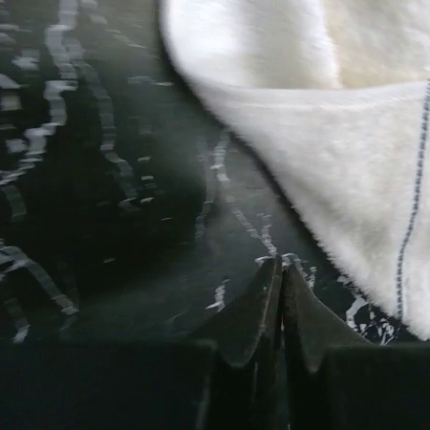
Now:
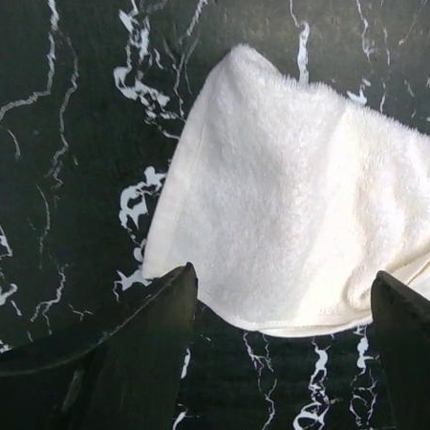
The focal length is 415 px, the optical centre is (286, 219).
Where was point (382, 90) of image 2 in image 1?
out of view
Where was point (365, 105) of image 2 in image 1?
out of view
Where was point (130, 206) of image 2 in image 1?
out of view
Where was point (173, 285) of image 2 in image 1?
on the gripper
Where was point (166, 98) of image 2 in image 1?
out of view
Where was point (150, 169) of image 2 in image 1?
out of view
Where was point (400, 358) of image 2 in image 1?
on the gripper
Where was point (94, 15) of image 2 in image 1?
out of view
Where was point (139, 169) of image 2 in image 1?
out of view
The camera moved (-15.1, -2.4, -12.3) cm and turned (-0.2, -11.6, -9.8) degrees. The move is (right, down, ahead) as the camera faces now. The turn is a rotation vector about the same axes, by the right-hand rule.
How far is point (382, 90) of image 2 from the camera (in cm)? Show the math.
Match in image 1: out of view, so can't triangulate
Depth ~ 25.2 cm
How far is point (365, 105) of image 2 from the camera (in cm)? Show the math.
Match in image 1: out of view, so can't triangulate
Depth ~ 25.4 cm
